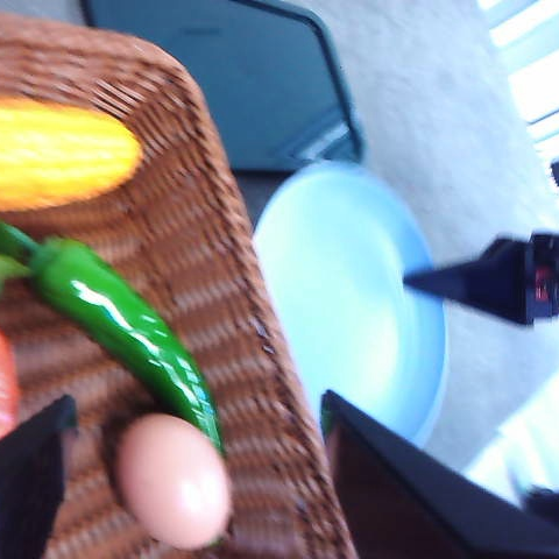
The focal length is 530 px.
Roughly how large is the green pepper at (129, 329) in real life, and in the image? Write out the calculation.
True size ≈ 11.0 cm
Edge pixels: (37, 248), (212, 401)
Size in pixels = sqrt((212 - 37)^2 + (401 - 248)^2) = 232 px
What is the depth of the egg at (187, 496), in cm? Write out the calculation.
True size ≈ 6.0 cm
Edge pixels: (129, 428), (220, 535)
Size in pixels = sqrt((220 - 129)^2 + (535 - 428)^2) = 140 px
Depth = focal length * true size / size in pixels = 530 * 6.0 / 140 = 22.7 cm
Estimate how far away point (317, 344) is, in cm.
37.5
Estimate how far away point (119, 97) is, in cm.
27.6
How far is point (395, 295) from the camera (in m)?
0.436
